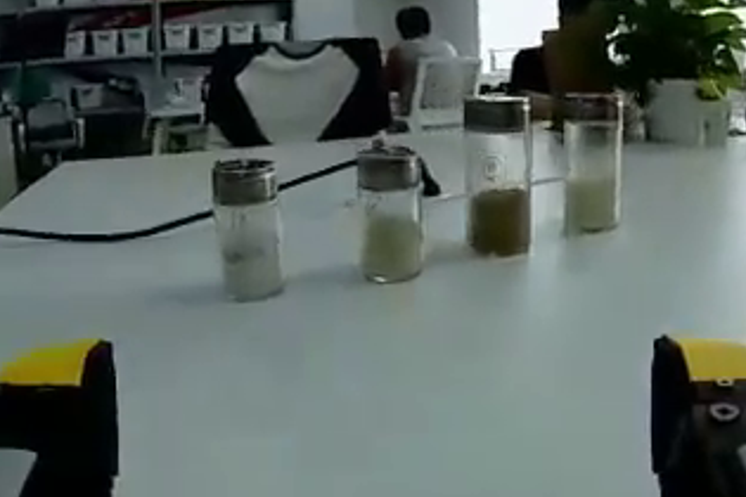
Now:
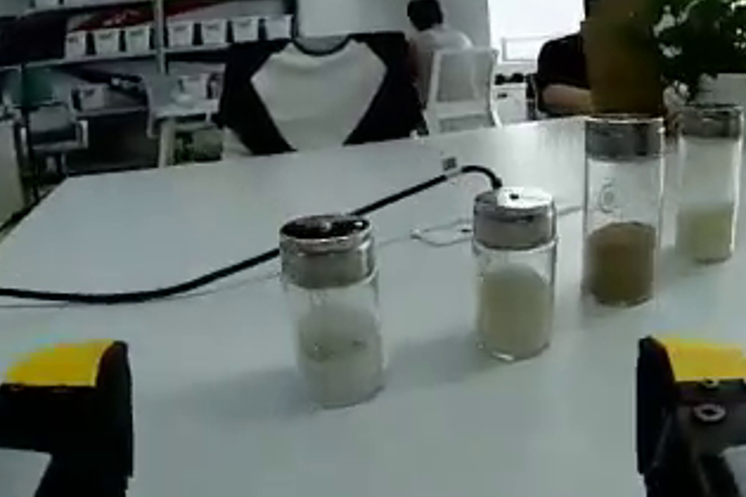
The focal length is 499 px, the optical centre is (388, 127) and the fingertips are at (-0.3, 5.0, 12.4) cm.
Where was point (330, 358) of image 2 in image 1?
[241, 260]
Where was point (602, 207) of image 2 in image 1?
[485, 174]
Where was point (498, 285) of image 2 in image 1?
[381, 225]
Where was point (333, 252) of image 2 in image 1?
[244, 178]
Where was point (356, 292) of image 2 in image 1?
[265, 211]
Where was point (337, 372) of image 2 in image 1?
[247, 273]
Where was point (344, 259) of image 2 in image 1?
[253, 183]
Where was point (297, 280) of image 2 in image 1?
[220, 200]
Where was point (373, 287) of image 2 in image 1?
[277, 208]
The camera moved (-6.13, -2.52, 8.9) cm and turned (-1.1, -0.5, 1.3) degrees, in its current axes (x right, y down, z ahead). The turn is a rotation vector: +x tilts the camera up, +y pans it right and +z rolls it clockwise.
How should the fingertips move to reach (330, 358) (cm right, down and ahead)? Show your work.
In image 1: (241, 260)
Lens distortion: too large to triangulate
Depth ≈ 21.2 cm
Right of the camera ≈ -2.7 cm
Down from the camera ≈ 10.7 cm
Offset = (right, down, depth) - fingertips = (-2.7, 10.7, 21.2) - (-0.3, 5.0, 12.4) = (-2.4, 5.7, 8.8) cm
Between the fingers? no
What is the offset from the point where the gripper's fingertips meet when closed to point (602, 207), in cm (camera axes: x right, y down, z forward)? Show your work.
In image 1: (485, 174)
Lens distortion: too large to triangulate
Depth ≈ 28.7 cm
Right of the camera ≈ 13.3 cm
Down from the camera ≈ 4.9 cm
Offset = (right, down, depth) - fingertips = (13.3, 4.9, 28.7) - (-0.3, 5.0, 12.4) = (13.6, -0.1, 16.3) cm
Between the fingers? no
